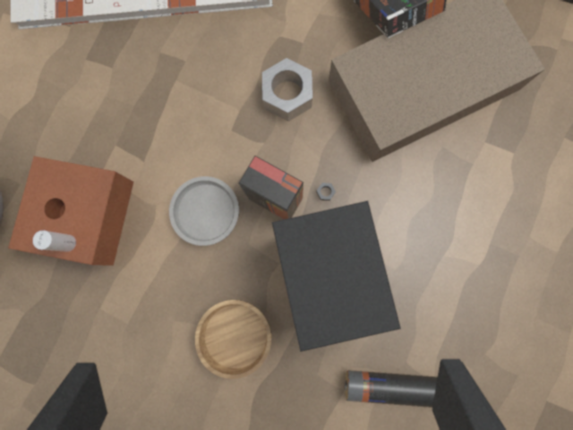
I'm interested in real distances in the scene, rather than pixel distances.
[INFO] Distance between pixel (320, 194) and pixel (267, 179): 68 millimetres
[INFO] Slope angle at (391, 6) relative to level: 23 degrees
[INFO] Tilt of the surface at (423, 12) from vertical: 23 degrees
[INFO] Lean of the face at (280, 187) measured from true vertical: 90 degrees
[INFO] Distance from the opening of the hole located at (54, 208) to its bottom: 21 millimetres
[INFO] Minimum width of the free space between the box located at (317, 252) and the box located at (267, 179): 9 millimetres
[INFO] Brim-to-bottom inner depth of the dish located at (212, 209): 7 millimetres
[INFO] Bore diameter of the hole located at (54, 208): 16 millimetres
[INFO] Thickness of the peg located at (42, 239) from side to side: 12 millimetres
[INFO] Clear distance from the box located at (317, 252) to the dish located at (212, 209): 34 millimetres
